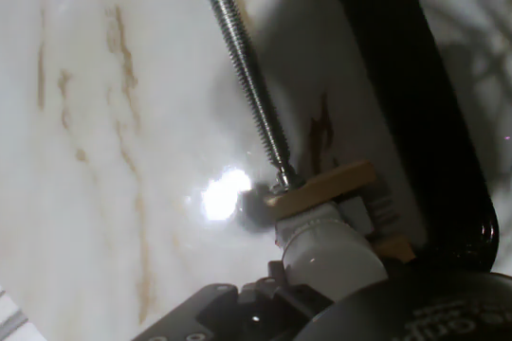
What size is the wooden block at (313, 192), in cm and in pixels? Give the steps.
Physical size ≈ 7.3 cm
Edge pixels: (269, 211), (373, 167)
Size in pixels = √((373 − 269)² + (211 − 167)²) = 113 px
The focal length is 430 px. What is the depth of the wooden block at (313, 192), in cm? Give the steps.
Depth = focal length × physical size ÷ size in pixels = 430 × 7.3 ÷ 113 = 27.8 cm
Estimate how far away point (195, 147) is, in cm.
30.4
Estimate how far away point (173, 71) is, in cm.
30.0
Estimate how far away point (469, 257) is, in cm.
30.1
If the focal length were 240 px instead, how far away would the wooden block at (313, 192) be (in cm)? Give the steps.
Depth = focal length × physical size ÷ size in pixels = 240 × 7.3 ÷ 113 = 15.5 cm
